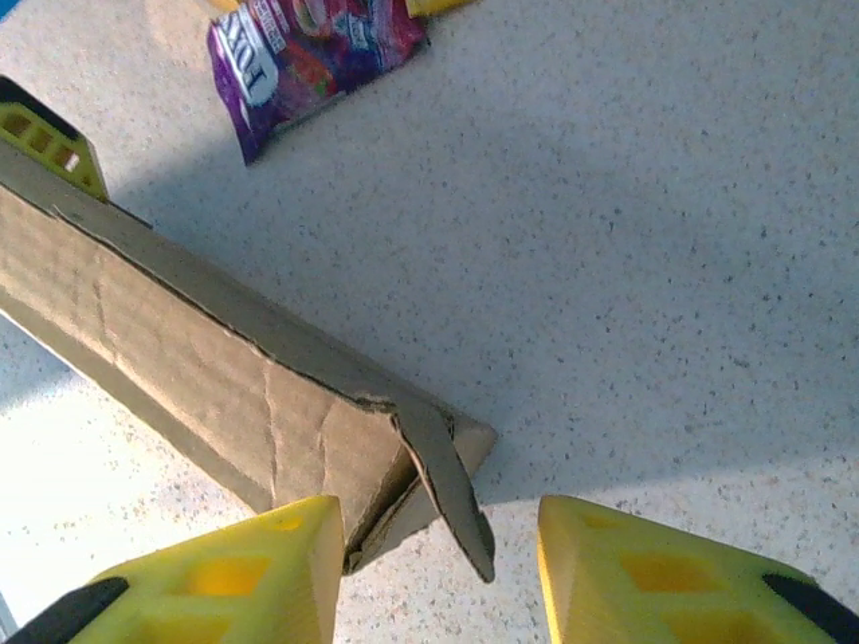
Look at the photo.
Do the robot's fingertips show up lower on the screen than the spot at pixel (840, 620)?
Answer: No
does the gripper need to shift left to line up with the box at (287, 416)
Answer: Yes
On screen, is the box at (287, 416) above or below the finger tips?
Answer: Above
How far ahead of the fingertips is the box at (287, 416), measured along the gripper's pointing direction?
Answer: 5.5 cm
